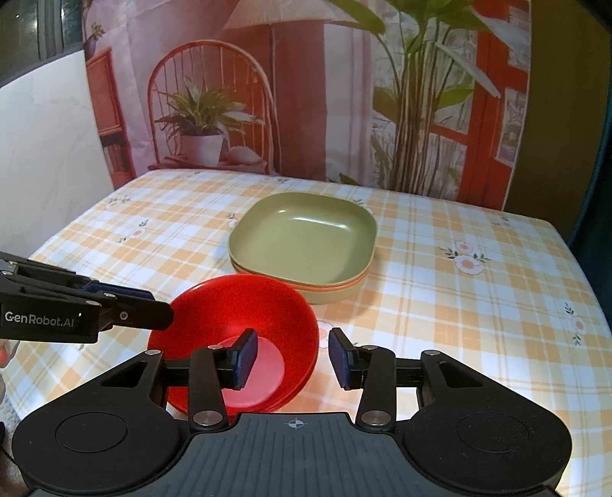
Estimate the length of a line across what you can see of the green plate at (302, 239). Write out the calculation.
True size ≈ 15.0 cm
Edges: (234, 228), (373, 249)
Size in pixels = √((373 - 234)² + (249 - 228)²) = 141 px
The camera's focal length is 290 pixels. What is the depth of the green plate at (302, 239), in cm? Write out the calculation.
Distance from the camera = focal length × true size / size in pixels = 290 × 15.0 / 141 = 30.9 cm
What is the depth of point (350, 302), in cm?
27.8
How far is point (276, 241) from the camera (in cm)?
33.5
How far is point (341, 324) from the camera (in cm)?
25.8
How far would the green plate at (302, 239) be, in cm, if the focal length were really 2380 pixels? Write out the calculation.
Distance from the camera = focal length × true size / size in pixels = 2380 × 15.0 / 141 = 253.2 cm
